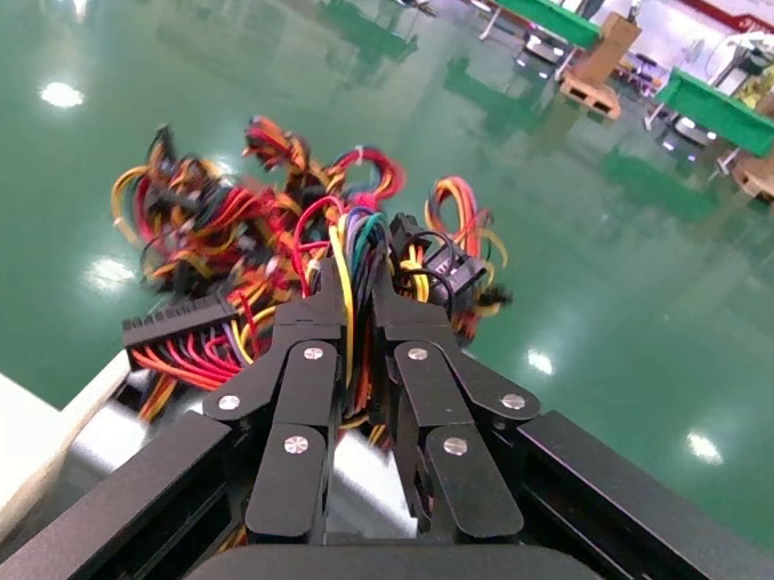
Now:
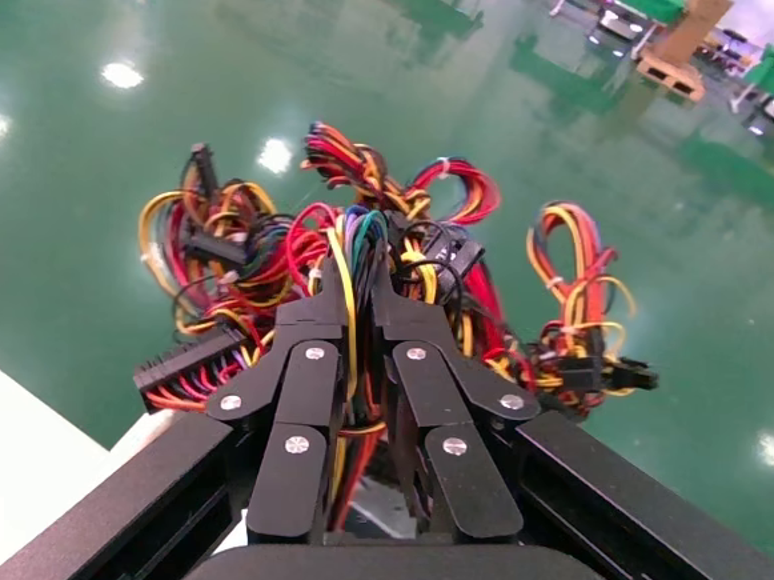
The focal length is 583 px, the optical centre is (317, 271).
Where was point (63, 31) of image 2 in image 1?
[4, 50]
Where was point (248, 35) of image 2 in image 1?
[191, 56]
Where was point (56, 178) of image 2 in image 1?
[1, 193]
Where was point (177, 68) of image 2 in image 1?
[121, 87]
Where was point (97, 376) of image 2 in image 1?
[48, 385]
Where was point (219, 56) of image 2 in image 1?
[162, 76]
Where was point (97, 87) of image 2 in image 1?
[37, 106]
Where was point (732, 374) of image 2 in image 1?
[651, 366]
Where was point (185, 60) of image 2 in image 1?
[129, 79]
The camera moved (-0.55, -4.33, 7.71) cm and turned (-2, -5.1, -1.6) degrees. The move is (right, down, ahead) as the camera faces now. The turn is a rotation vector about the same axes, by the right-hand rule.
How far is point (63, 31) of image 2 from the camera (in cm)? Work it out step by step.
Match in image 1: (4, 50)
Lens distortion: small
With the camera's turn undone = (4, 50) rotated by (2, 5.1, 1.6) degrees = (70, 28)
Shift in x = 70 − 63 = 7 px, too small to triangulate
Estimated depth ≈ 241.7 cm
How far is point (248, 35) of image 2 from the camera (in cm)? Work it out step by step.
Match in image 1: (191, 56)
Lens distortion: small
With the camera's turn undone = (191, 56) rotated by (2, 5.1, 1.6) degrees = (249, 33)
Shift in y = 33 − 35 = -2 px, too small to triangulate
Estimated depth ≈ 295.0 cm
